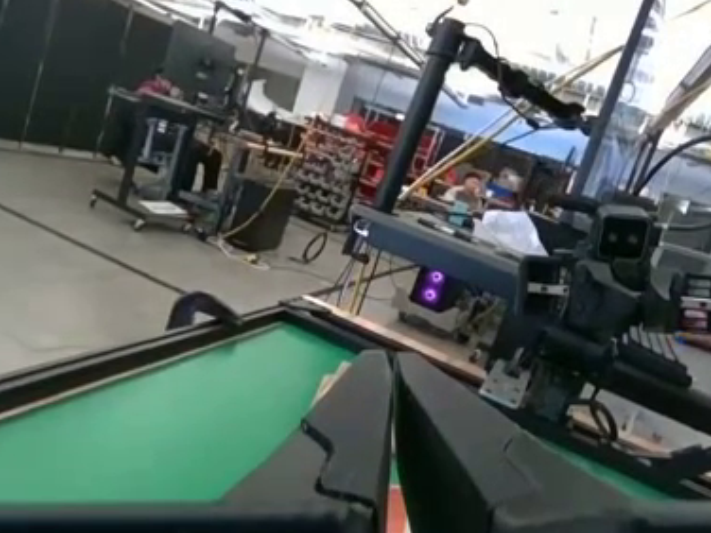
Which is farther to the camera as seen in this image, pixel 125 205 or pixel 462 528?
pixel 125 205

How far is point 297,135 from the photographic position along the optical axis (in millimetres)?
4510

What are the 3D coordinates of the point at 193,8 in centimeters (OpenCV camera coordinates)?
(-134.5, -214.0, 502.7)

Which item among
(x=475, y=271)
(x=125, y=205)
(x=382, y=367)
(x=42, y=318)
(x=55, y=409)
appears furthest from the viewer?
(x=125, y=205)

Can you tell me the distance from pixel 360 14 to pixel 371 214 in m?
3.959

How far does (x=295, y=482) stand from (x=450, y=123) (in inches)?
134.73

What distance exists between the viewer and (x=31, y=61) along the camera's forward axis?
4.363m

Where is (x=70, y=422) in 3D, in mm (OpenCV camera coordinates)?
(-220, 120, 463)

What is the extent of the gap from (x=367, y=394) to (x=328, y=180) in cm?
434.1

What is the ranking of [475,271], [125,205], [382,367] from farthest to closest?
[125,205]
[475,271]
[382,367]

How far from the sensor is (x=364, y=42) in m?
4.735

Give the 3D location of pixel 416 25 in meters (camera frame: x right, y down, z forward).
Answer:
(0.448, -1.779, 4.535)

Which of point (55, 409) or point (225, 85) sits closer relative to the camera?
point (55, 409)

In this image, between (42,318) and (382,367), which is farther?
(42,318)

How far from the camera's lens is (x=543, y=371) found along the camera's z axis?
0.751m

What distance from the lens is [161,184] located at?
13.117ft

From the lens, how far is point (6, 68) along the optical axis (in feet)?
13.945

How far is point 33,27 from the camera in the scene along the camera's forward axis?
14.085 feet

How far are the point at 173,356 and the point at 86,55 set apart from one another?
473.8 cm

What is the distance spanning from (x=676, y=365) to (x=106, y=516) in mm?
1019

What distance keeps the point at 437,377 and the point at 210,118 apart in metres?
4.037

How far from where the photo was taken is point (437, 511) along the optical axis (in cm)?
7.6

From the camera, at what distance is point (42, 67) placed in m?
4.426
